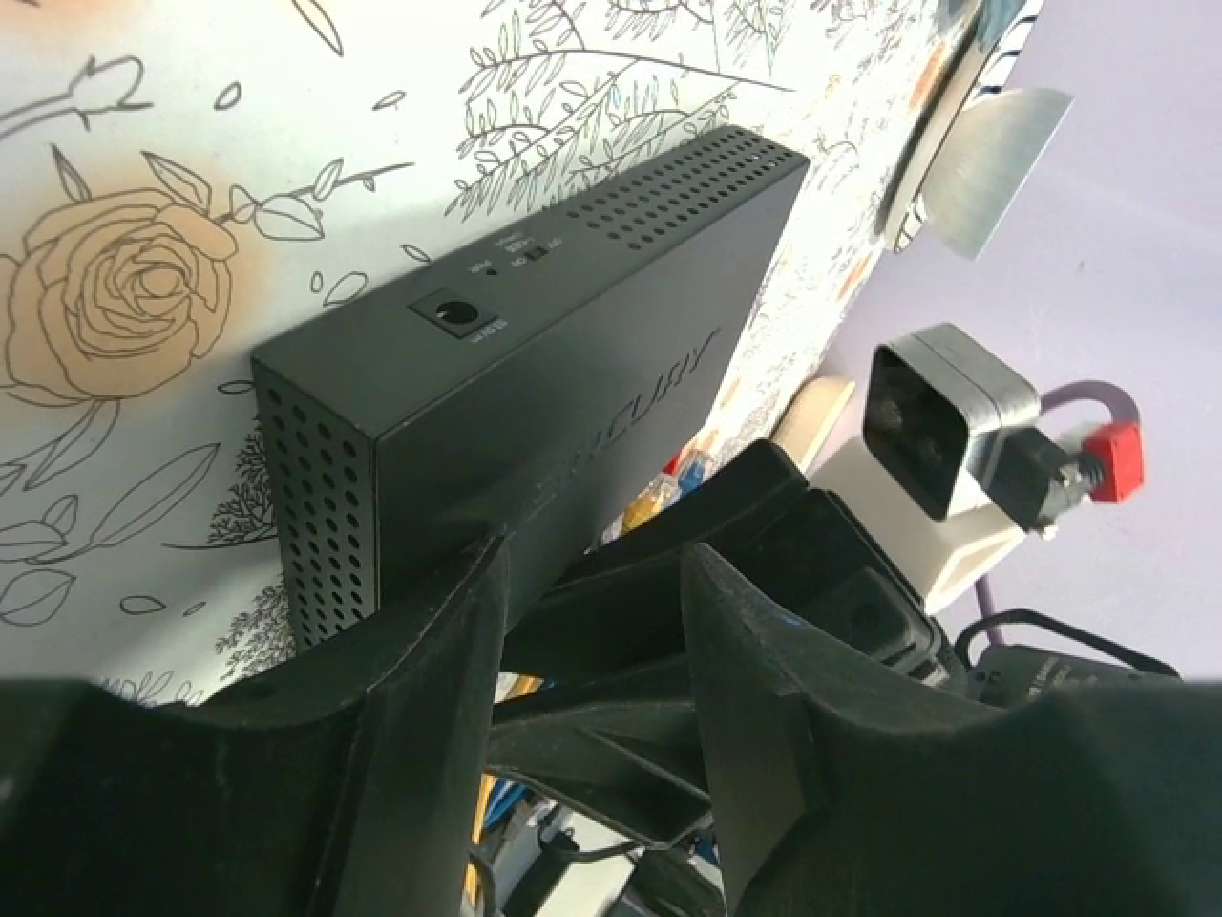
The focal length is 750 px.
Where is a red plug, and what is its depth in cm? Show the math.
Pixel: (1114, 444)
Edges: (1109, 425), (1122, 500)
Apparent size = √((1122 − 1109)² + (500 − 425)²) = 76 px
Actual size ≈ 2.0 cm
Distance = focal length × actual size ÷ apparent size = 750 × 2.0 ÷ 76 = 19.7 cm
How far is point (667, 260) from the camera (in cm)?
15.2
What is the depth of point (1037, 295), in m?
0.65
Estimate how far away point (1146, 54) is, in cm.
57.6
